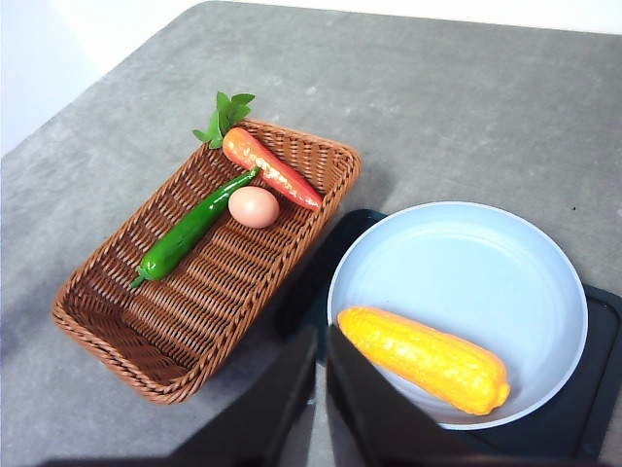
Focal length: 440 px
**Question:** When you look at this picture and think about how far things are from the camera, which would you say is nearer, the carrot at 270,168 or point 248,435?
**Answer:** point 248,435

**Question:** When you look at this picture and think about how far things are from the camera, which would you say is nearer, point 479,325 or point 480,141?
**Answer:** point 479,325

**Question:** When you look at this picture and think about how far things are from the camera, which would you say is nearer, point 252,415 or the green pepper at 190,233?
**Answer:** point 252,415

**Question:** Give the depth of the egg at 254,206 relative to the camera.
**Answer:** 45.8 centimetres

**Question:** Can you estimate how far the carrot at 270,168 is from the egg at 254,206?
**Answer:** 5.1 centimetres

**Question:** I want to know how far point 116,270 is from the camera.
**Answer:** 45.5 centimetres

